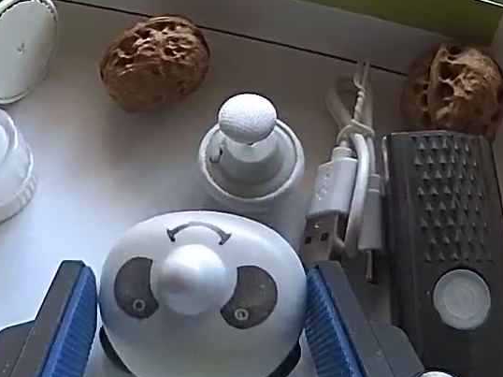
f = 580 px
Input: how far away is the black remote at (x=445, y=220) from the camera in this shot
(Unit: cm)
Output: About 11.6 cm.
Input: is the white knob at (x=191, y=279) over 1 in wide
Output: No.
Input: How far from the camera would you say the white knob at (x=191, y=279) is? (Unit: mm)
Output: About 106 mm.
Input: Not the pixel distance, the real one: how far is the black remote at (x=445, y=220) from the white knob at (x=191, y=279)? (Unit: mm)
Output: About 57 mm.
